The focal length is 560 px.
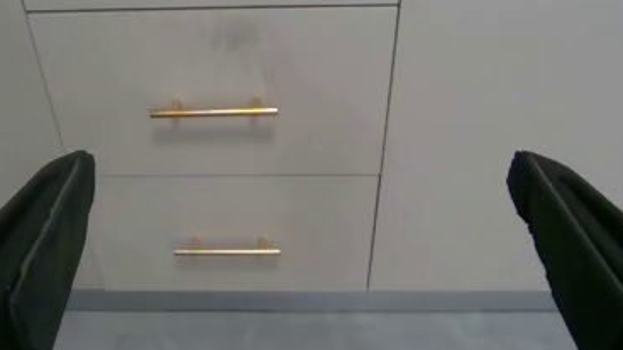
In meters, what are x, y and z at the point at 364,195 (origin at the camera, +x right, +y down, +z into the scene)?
(0.068, 0.027, 0.727)

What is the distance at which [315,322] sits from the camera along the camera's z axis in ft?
2.85

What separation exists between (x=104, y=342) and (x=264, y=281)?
28.3 cm

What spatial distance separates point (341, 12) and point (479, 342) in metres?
0.55

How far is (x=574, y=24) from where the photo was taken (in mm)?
606

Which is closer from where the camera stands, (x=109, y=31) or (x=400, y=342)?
(x=109, y=31)

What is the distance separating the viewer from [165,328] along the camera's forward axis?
2.839ft

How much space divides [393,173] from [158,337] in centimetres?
45.7

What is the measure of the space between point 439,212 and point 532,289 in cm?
22.9

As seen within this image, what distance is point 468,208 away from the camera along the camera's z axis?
2.469ft

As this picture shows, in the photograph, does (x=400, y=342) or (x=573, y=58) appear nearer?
(x=573, y=58)

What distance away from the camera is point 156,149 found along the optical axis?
67.2cm

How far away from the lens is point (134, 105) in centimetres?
63.4

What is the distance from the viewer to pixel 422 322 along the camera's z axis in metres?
0.87

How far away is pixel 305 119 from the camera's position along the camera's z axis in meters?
0.65

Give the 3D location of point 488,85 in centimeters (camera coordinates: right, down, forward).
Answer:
(19.9, -10.1, 64.3)

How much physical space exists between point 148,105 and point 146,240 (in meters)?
0.22

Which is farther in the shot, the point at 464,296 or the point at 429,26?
the point at 464,296

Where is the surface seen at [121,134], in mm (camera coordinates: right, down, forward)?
(-232, -49, 658)

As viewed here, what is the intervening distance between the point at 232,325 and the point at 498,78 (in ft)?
1.75

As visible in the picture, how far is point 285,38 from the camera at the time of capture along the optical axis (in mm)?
593
